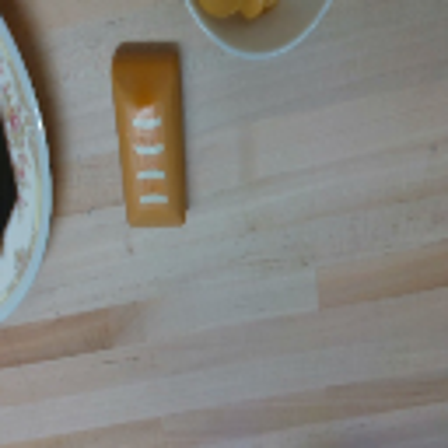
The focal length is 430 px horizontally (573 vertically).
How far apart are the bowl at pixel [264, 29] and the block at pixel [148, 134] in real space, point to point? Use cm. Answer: I'd say 10.0 cm.
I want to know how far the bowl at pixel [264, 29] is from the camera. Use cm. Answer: Its depth is about 27.7 cm.
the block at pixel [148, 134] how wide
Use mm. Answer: My estimate is 46 mm.
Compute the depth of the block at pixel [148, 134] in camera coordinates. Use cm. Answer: Approximately 31.7 cm.
